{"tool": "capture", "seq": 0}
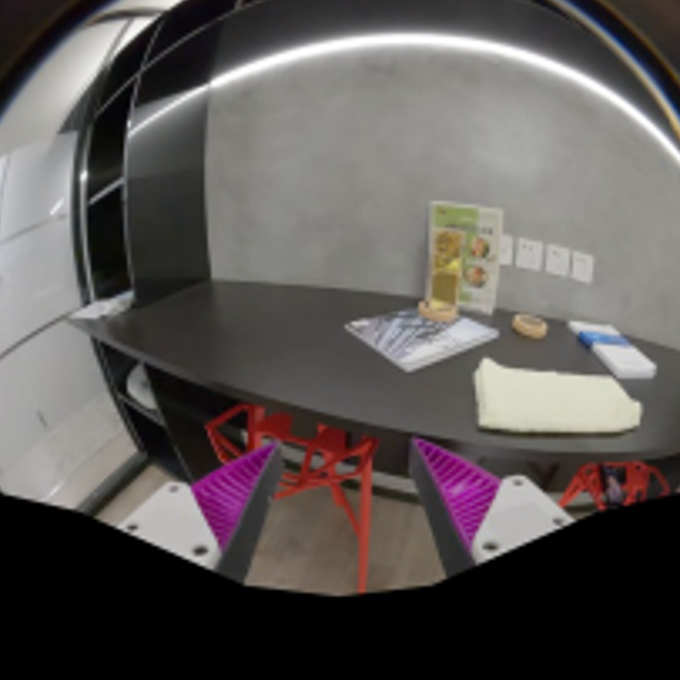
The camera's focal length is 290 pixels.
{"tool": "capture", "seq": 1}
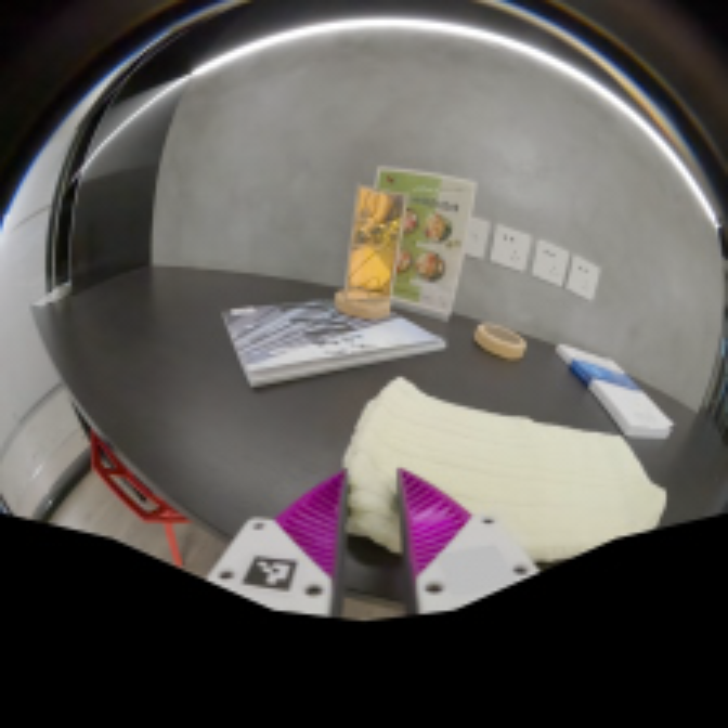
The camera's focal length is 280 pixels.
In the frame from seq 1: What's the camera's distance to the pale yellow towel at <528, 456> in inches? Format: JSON {"value_in": 8.9}
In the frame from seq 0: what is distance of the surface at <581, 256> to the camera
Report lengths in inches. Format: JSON {"value_in": 25.4}
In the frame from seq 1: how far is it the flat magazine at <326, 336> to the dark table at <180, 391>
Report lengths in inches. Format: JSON {"value_in": 8.5}
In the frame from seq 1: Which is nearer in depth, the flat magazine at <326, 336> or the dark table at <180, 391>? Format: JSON {"value": "dark table"}
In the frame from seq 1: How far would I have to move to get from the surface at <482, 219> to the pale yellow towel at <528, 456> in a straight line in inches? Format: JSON {"value_in": 20.5}
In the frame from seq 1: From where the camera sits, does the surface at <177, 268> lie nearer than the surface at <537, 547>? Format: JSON {"value": false}
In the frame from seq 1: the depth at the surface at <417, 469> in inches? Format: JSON {"value_in": 8.1}
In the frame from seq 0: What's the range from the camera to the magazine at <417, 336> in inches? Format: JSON {"value_in": 24.7}
